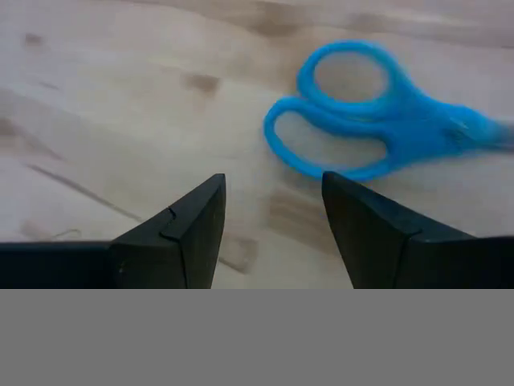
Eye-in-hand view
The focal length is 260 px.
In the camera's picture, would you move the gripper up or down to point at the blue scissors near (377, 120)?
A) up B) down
A)
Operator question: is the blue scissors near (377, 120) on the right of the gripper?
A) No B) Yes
B)
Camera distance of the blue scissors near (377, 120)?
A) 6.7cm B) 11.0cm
B)
